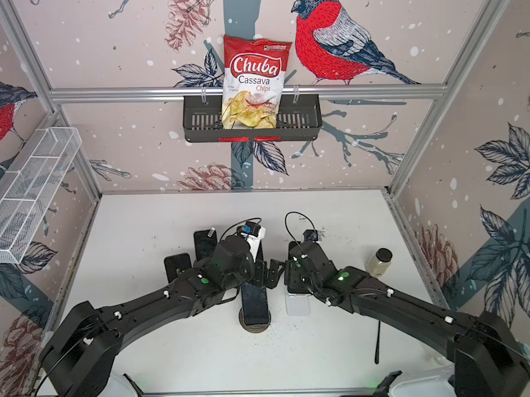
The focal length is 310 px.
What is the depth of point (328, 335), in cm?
87.5
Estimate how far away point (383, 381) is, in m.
0.691
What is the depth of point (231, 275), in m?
0.669
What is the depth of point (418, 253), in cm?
110.4
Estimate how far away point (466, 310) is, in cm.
90.8
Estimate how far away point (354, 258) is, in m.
1.053
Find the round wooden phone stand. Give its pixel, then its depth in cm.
(255, 329), 87.6 cm
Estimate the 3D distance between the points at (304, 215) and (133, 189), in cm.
77.5
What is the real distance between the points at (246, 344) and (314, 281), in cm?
31.7
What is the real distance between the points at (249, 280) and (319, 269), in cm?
16.1
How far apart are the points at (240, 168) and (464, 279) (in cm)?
79.9
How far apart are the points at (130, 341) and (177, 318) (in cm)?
9.8
